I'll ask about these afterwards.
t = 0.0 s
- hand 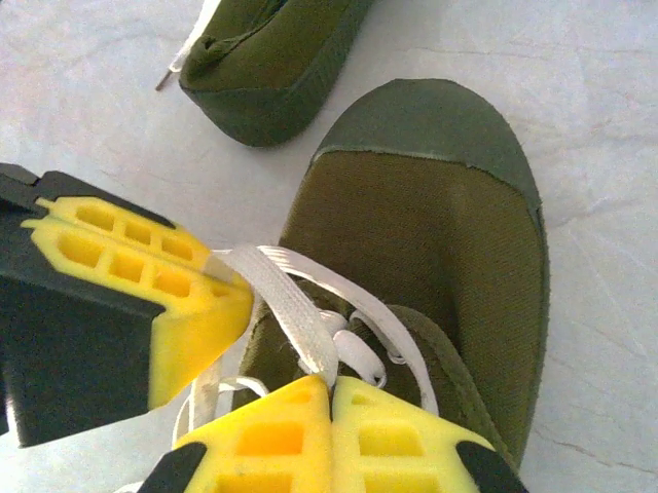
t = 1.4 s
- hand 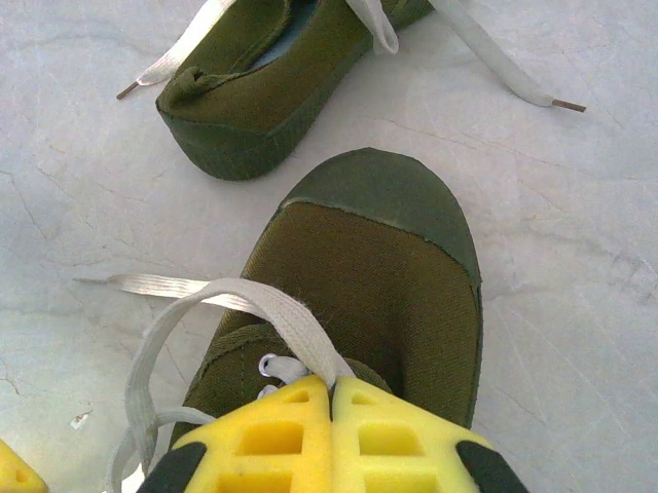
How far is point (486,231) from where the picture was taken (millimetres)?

Relative to the camera, point (486,231) sits at a depth of 199 mm.

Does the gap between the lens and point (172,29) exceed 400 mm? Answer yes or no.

no

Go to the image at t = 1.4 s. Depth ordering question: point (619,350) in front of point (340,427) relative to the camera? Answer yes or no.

no

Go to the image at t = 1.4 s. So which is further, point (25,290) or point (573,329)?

Depth comparison of point (25,290) and point (573,329): the farther is point (25,290).

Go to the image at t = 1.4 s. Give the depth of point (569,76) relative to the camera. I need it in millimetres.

Point (569,76) lies at roughly 227 mm from the camera.

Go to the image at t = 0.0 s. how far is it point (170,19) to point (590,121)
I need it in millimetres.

In the real scene, point (170,19) and point (590,121) are separated by 280 mm, point to point.

